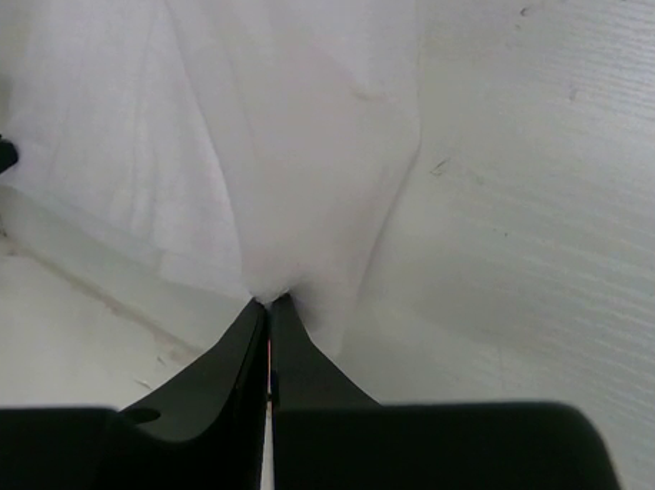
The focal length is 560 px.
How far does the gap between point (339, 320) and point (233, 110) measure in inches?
3.94

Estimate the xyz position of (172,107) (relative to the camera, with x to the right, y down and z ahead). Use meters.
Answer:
(-0.072, -0.064, 0.256)

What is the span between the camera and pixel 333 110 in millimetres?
222

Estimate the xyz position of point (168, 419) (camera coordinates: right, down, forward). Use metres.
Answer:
(-0.021, 0.023, 0.072)

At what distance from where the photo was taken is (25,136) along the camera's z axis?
29.7 centimetres

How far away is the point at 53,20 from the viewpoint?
0.929 feet

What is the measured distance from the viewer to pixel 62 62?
0.927 ft

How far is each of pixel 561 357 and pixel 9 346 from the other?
0.29 metres

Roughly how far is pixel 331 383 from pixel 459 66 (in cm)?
15.2

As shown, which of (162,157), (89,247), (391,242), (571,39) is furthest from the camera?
(89,247)

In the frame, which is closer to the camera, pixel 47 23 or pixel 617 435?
pixel 617 435

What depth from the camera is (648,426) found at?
0.19 meters

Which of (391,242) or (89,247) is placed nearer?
(391,242)

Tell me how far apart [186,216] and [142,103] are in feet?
0.20

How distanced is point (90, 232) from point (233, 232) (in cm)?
8.9

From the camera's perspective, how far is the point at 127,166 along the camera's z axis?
270 millimetres

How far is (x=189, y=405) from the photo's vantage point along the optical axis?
0.257ft

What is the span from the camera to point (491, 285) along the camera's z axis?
0.679 ft

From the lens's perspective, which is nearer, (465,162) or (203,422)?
(203,422)

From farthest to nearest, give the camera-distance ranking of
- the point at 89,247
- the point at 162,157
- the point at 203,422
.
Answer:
the point at 89,247 → the point at 162,157 → the point at 203,422

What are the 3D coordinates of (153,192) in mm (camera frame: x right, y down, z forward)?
(-83, -25, 264)

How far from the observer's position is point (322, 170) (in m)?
0.23

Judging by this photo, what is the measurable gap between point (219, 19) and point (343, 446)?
0.24 metres
